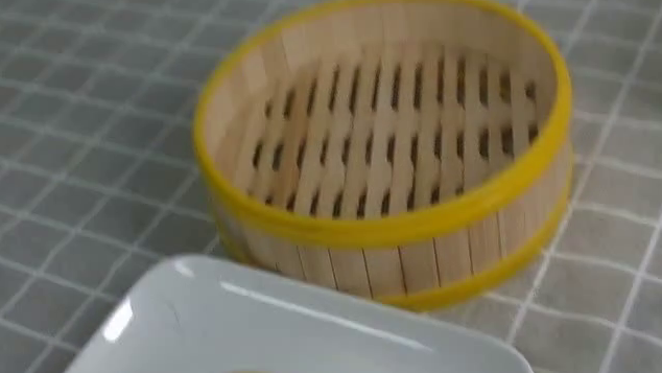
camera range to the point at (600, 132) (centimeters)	60.8
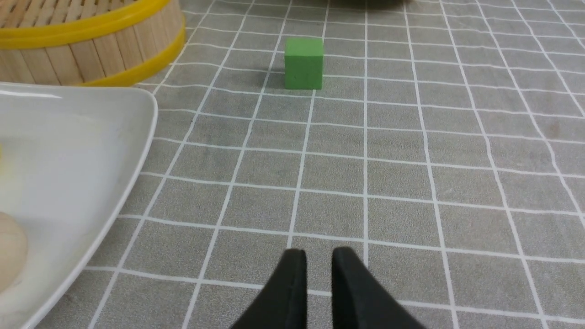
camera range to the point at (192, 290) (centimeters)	23.8
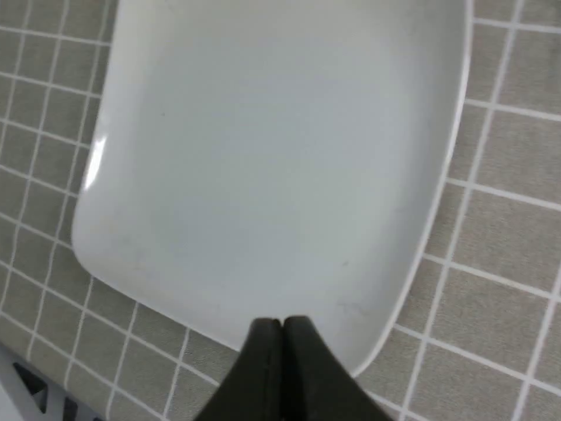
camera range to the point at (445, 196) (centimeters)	27.6
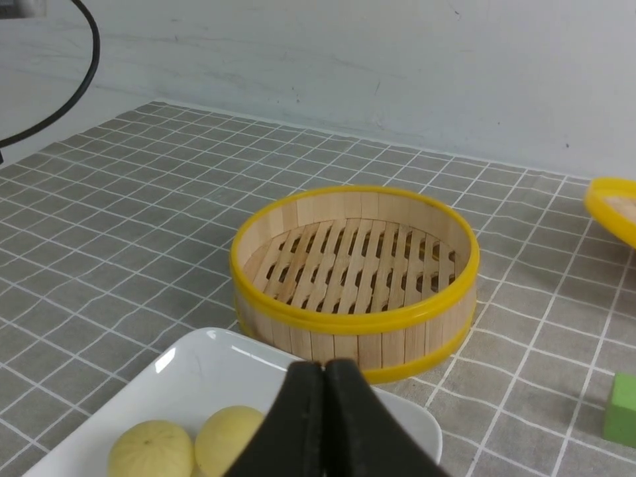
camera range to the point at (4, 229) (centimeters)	72.3
